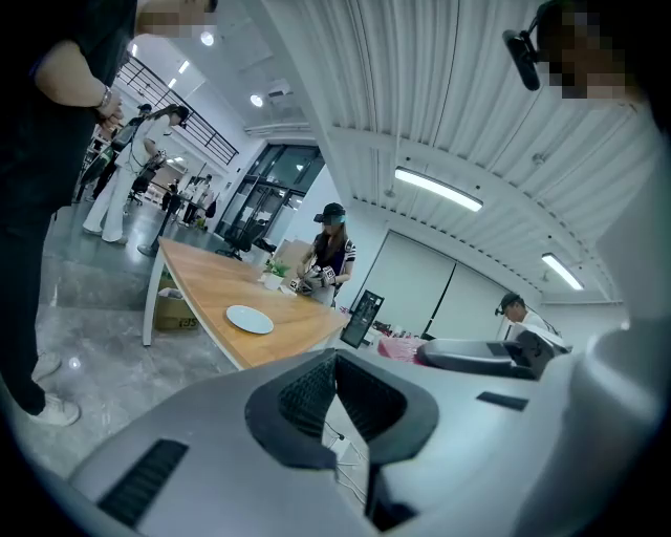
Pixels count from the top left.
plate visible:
Yes
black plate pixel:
Not found
